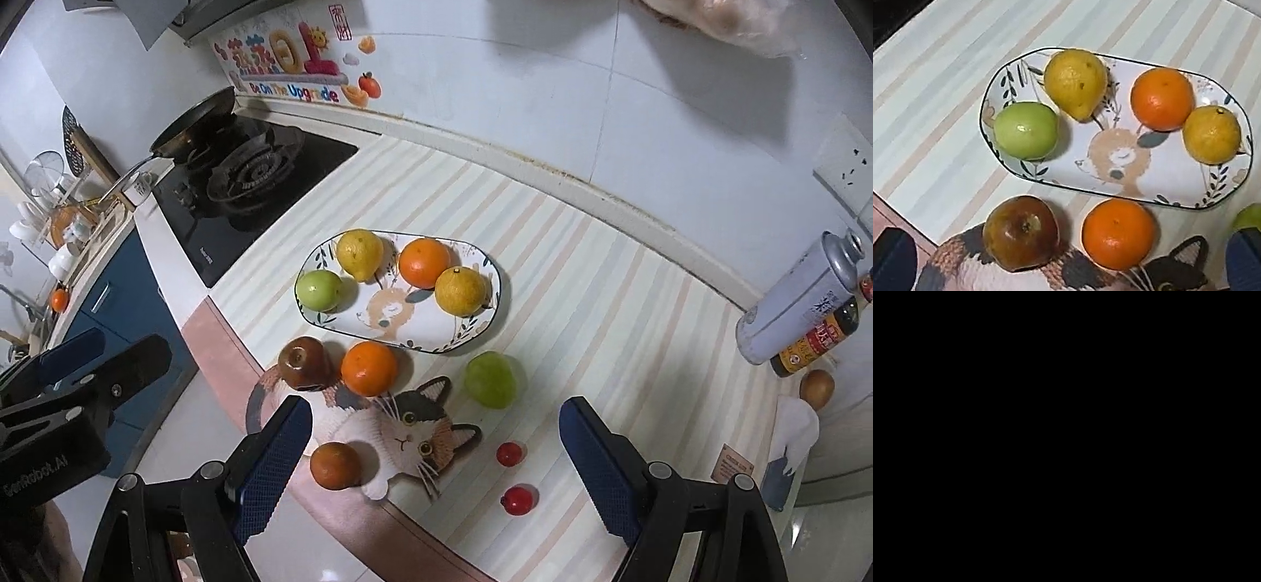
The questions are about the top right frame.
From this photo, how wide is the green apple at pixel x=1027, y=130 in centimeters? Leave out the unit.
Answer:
5.7
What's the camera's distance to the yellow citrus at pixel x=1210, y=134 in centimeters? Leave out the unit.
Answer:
39.1
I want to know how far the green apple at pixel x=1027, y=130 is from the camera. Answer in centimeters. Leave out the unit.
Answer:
38.4
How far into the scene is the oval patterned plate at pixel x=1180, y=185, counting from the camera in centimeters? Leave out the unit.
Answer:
41.2
